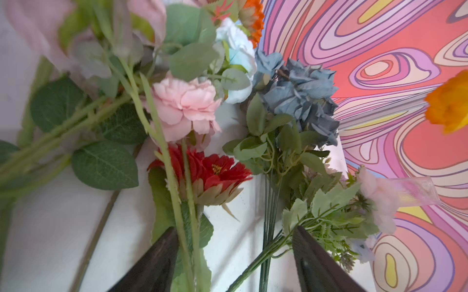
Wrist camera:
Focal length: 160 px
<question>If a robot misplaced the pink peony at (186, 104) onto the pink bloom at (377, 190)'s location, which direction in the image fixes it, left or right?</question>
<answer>left</answer>
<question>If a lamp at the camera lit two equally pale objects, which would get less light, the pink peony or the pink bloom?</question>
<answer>the pink bloom</answer>
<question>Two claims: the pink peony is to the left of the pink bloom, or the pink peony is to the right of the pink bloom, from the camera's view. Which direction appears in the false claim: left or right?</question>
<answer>right</answer>
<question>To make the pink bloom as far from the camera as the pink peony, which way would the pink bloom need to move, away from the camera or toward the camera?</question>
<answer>toward the camera</answer>
